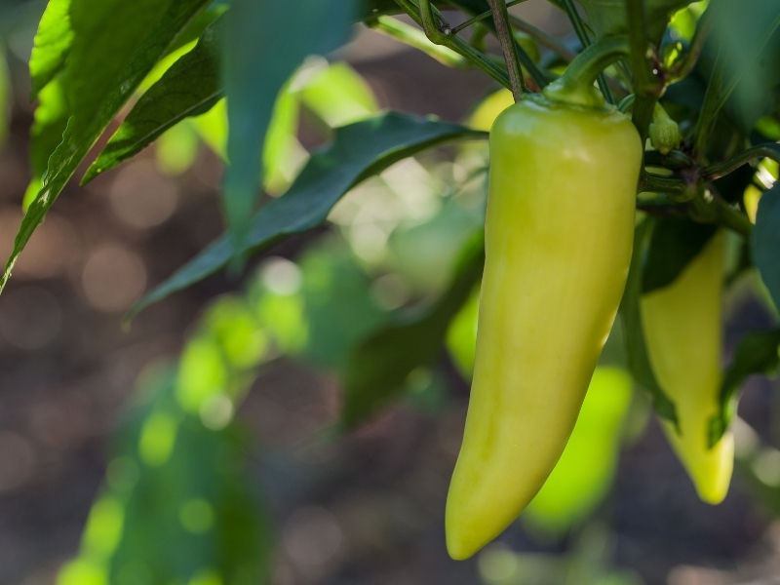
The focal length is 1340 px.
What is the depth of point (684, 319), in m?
0.45
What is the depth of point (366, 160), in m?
0.45
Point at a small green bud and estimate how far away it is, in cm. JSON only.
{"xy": [664, 132], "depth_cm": 35.2}
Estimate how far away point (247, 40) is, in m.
0.27
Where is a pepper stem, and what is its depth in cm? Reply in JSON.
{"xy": [587, 73], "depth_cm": 32.2}
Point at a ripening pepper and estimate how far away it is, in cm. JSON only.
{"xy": [543, 296], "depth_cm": 32.7}
